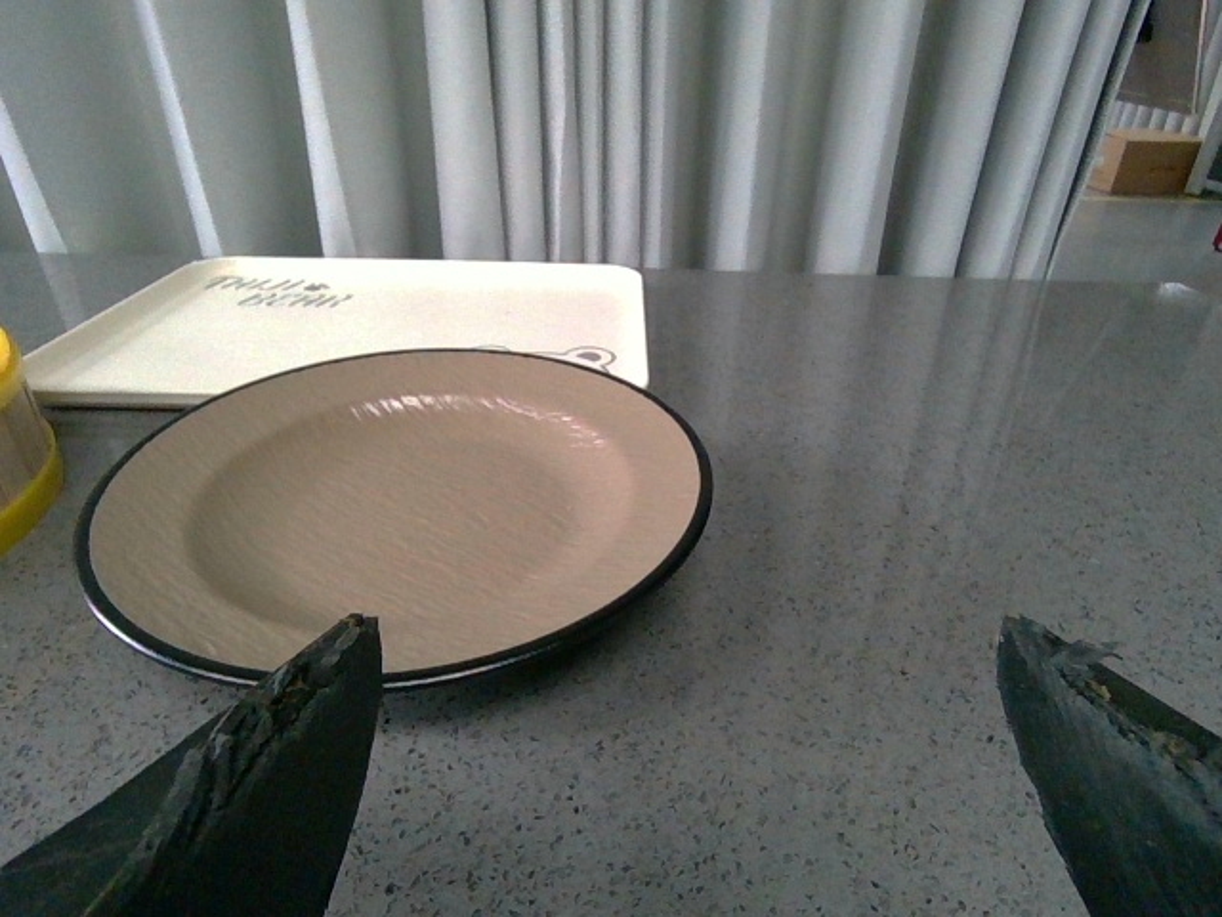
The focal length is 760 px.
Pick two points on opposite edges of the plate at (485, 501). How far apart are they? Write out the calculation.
Physical size: about 21.1 cm
Edge pixels: (81, 518), (705, 518)
Apparent size = 705 - 81 = 624 px
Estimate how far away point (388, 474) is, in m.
0.338
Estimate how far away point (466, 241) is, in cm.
70.0
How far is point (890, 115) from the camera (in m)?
0.635
